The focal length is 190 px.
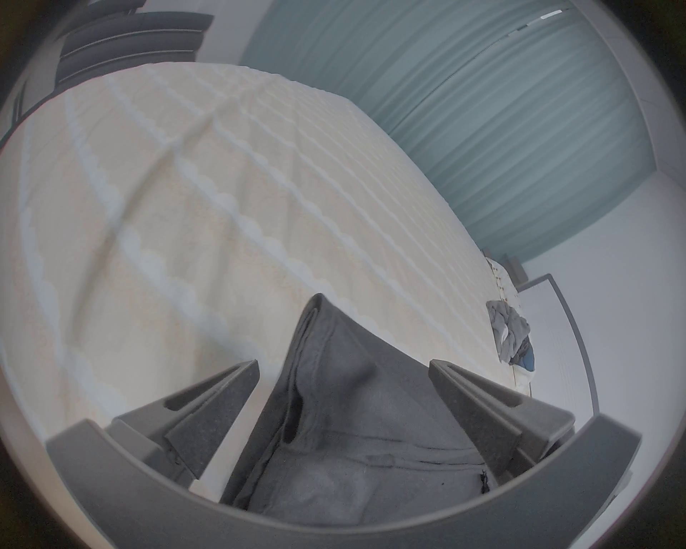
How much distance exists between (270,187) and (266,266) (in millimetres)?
92

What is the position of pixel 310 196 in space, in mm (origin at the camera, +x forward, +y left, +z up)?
(205, 37, 91)

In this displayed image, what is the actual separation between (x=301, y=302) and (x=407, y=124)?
1.503 metres

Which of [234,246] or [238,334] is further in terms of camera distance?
[234,246]

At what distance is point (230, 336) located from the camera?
0.319 feet

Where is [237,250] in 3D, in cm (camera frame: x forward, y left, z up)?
(12.3, 7.6, 1.8)

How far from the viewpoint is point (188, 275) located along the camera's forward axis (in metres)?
0.094

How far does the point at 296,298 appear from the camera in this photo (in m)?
0.140

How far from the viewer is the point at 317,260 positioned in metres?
0.172

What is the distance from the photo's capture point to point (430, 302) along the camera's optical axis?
0.918 ft

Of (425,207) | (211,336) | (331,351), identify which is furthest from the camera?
(425,207)

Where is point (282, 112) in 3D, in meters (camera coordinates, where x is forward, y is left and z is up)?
(0.265, 0.111, 0.300)

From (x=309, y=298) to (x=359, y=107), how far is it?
154.8 cm

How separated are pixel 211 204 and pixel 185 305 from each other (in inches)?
3.20

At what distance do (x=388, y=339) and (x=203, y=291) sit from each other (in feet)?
0.560

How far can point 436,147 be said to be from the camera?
1086 millimetres

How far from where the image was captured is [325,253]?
18.3 cm

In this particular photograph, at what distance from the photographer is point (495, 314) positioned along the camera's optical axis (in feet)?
1.773

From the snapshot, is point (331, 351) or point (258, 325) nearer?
point (258, 325)

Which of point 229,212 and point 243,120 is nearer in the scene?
point 229,212

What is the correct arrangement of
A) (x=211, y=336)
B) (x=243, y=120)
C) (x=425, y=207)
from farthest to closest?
1. (x=425, y=207)
2. (x=243, y=120)
3. (x=211, y=336)

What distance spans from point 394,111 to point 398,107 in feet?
0.127

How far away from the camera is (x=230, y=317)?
0.336 ft
